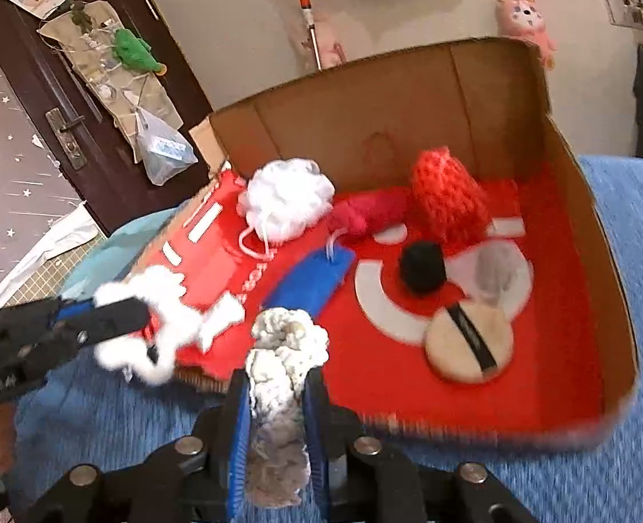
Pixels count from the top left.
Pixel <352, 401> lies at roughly 7.5 inches from the camera.
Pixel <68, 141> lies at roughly 38.2 inches from the camera.
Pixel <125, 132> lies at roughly 44.8 inches from the camera.
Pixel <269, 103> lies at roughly 13.4 inches from the camera.
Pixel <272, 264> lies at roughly 13.0 inches from the camera.
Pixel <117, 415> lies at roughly 9.6 inches from the camera.
